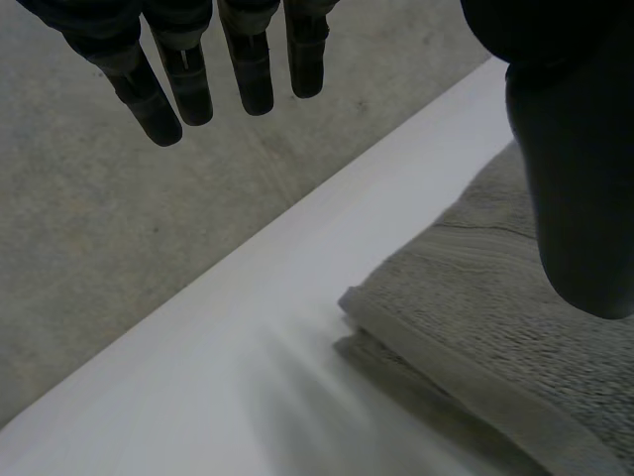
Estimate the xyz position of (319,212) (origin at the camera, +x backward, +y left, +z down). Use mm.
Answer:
(-587, -2, -43)

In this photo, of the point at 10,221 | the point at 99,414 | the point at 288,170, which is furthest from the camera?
the point at 288,170

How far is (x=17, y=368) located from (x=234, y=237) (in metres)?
0.354

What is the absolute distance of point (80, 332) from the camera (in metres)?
0.569

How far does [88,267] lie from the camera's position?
562mm

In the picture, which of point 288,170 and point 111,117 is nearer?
point 111,117

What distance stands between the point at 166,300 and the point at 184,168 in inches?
8.30

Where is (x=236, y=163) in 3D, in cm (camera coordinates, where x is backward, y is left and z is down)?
(-63.4, 13.3, -12.7)

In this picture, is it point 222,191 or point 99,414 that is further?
point 222,191

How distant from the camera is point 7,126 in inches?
19.62

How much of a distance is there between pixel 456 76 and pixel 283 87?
0.386 metres

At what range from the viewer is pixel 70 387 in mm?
529

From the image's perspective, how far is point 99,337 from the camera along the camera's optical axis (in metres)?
0.581

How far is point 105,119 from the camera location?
54.4cm

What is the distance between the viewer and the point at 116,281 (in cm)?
58.0

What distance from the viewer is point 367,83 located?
0.716 metres

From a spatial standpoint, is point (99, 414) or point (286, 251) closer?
point (99, 414)

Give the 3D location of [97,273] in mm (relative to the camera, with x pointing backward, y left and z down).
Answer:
(-568, 324, 47)

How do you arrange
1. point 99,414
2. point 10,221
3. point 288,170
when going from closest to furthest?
point 99,414 < point 10,221 < point 288,170

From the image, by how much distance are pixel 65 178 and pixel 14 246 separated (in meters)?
0.113

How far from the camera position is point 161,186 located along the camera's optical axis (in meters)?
0.590

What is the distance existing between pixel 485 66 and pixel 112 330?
85.1 cm

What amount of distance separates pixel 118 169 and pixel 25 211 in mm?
130
